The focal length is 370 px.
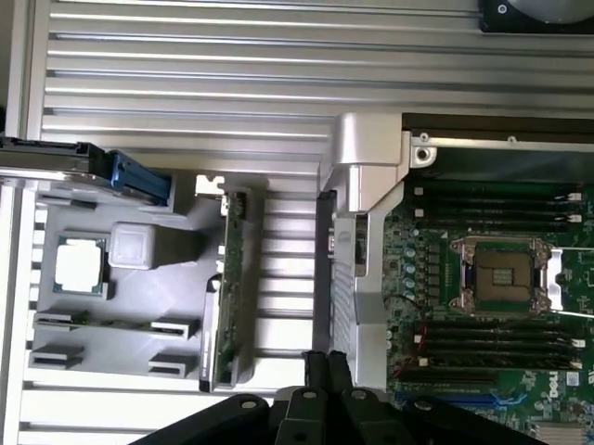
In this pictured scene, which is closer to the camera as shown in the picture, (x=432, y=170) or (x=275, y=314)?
(x=432, y=170)

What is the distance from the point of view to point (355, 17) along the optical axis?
0.386m

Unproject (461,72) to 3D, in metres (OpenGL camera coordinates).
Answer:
(0.175, 0.163, -0.383)

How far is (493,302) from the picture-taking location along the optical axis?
347 mm

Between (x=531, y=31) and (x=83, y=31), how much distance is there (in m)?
0.474

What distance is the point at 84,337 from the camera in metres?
0.359

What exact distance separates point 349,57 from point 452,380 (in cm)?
33.9

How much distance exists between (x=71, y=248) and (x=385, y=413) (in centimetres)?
35.2

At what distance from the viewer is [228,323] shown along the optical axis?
31.2 cm

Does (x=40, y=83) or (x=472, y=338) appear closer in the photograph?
(x=472, y=338)

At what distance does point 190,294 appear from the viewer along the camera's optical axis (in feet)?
1.190

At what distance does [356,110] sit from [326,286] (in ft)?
0.600

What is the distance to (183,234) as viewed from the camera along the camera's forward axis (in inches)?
11.64

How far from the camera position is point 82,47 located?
15.05 inches

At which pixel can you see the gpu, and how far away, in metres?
(226,288), 0.296 metres

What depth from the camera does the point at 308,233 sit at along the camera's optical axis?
373mm

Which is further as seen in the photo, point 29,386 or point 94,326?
point 29,386

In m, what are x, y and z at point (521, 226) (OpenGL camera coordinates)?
(0.217, 0.000, -0.350)
